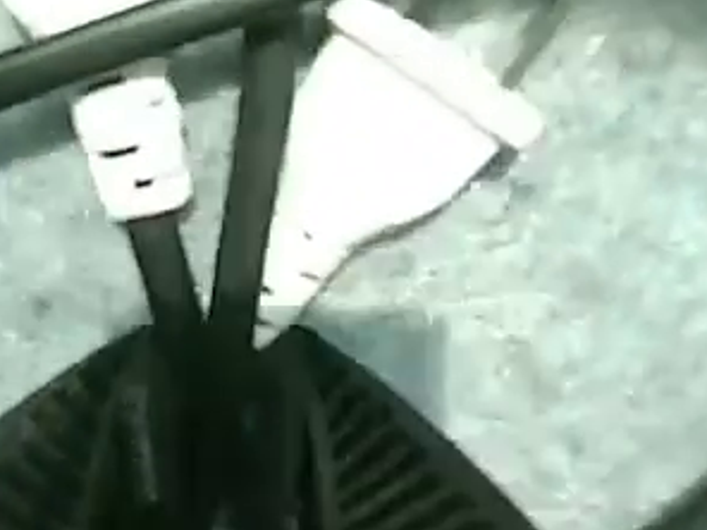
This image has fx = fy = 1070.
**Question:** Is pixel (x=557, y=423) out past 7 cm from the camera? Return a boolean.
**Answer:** true

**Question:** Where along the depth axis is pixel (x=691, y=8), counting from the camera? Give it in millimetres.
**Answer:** Looks like 109 mm.

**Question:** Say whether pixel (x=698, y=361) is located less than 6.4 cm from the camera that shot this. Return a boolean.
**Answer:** false

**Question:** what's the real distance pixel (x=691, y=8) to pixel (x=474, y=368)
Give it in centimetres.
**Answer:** Looks like 4.3 cm.

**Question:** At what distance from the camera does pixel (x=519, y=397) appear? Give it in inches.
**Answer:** That's 4.7 in.

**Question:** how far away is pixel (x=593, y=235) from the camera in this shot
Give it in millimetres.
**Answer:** Around 115 mm.

